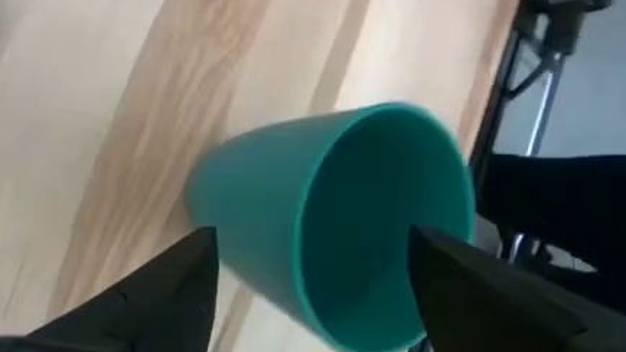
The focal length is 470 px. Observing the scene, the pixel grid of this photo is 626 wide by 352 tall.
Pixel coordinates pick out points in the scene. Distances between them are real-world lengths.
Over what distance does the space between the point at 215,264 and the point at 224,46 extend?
141 mm

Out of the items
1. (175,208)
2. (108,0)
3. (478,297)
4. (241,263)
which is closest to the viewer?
(478,297)

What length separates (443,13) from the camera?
30.9cm

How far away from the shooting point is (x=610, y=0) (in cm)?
32.7

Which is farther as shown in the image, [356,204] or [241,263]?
[356,204]

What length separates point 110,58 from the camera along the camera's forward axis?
0.596 feet

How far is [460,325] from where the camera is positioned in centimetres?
8.6

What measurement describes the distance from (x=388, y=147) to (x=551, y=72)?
9.84 inches

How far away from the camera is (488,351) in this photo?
0.078m

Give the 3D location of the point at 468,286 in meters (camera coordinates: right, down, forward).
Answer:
(0.026, 0.019, 0.083)

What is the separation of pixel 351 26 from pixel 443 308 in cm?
20.0

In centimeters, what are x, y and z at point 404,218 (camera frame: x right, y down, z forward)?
(3.4, 1.6, 18.0)

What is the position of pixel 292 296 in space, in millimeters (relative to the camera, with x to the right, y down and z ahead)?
(-6, 32, 126)

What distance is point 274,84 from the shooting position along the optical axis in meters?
0.232

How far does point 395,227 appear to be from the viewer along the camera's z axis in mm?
182

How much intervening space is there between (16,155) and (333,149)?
0.122 metres

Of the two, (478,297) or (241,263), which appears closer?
(478,297)

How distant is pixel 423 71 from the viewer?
300mm

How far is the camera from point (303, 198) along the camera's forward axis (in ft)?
0.401

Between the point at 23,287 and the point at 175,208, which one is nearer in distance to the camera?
the point at 23,287

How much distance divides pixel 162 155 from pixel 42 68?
0.058 m

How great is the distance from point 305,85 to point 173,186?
88 mm

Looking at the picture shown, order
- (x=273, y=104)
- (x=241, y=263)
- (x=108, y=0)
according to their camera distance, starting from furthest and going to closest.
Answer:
(x=273, y=104) → (x=108, y=0) → (x=241, y=263)
